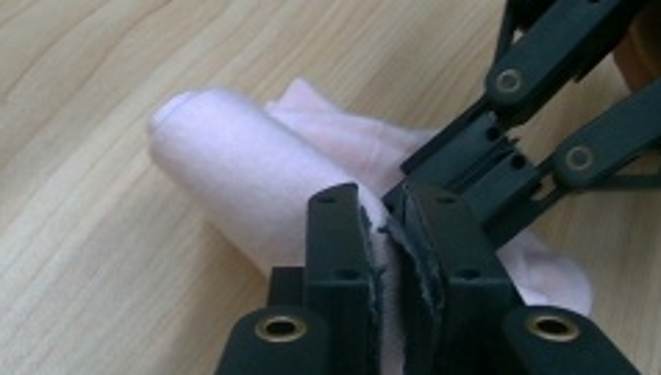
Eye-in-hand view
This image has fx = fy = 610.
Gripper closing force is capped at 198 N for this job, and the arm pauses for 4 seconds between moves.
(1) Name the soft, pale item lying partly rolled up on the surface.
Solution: A pink cloth
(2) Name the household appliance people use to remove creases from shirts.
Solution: An iron
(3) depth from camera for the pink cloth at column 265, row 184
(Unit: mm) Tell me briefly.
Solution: About 99 mm.
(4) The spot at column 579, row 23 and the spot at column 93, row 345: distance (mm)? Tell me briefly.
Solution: Just about 121 mm.
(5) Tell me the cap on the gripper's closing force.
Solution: 198 N
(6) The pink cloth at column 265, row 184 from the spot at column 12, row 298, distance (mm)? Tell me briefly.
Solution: I get 69 mm.
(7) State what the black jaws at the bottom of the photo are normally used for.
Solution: They are used for gripping and holding objects.
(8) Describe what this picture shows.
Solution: Black robotic grippers are at a partly rolled pale pink cloth on a light wood-grain surface.
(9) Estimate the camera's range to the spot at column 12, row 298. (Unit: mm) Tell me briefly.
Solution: The camera is 128 mm from the spot at column 12, row 298.
